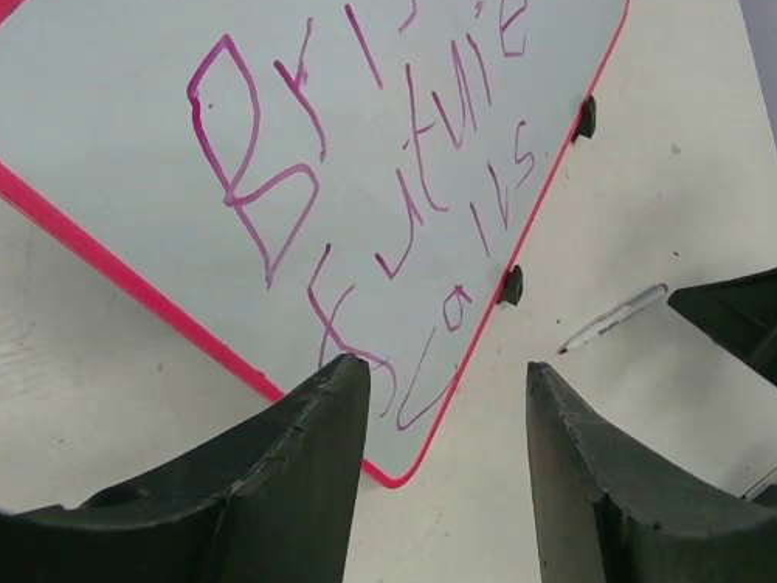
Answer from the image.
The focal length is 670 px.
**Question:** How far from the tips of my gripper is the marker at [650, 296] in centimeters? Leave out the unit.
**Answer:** 44.1

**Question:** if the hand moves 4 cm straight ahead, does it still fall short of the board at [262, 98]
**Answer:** yes

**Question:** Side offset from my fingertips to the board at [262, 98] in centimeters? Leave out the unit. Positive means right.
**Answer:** -6.4

